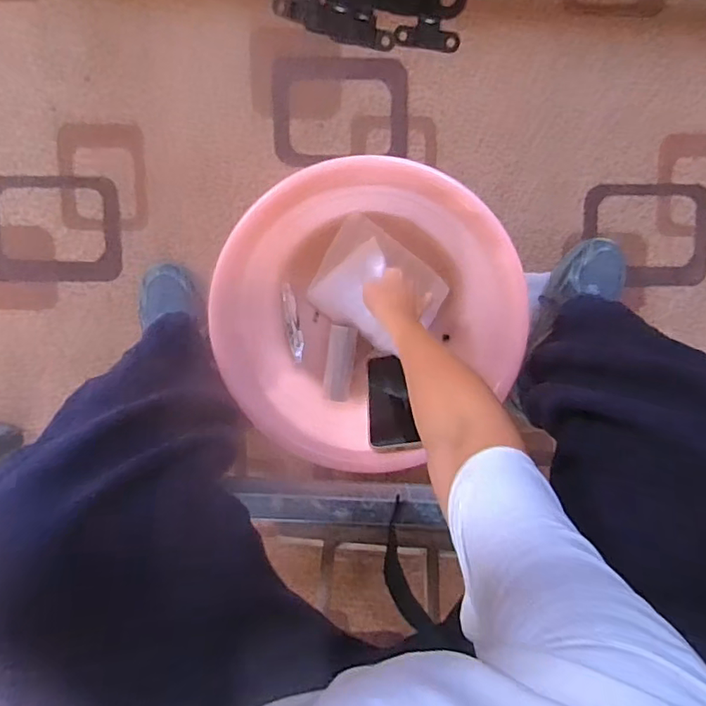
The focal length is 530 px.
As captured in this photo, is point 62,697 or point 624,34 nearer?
point 62,697

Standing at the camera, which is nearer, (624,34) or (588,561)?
(588,561)

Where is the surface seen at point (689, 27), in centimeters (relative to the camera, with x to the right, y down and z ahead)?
(45.6, -44.2, 67.1)

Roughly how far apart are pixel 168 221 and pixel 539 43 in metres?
0.553

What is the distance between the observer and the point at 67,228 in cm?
72.5

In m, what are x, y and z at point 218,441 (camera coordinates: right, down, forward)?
(-0.114, 0.074, 0.462)

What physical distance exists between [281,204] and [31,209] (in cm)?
37.5

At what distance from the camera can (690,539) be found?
35.6 cm

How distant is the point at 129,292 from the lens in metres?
0.731

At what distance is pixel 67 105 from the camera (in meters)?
0.699

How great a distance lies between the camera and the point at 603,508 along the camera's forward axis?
419 millimetres

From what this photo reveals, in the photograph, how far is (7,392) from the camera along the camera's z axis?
76.9 cm

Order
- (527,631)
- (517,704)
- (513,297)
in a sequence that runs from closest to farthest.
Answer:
(517,704), (527,631), (513,297)

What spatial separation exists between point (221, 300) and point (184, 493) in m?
0.276

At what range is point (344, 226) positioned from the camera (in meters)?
0.697

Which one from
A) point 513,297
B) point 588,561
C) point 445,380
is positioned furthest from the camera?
point 513,297

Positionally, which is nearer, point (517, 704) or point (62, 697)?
point (517, 704)

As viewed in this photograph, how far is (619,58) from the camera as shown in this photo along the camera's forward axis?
67.1 centimetres

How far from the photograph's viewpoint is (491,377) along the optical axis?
2.073 feet

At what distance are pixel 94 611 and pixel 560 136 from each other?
0.720 m

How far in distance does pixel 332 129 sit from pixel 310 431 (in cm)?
40.0

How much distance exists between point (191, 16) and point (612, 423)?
69.0cm

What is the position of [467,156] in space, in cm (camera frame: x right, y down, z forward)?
(15.8, -27.3, 70.7)
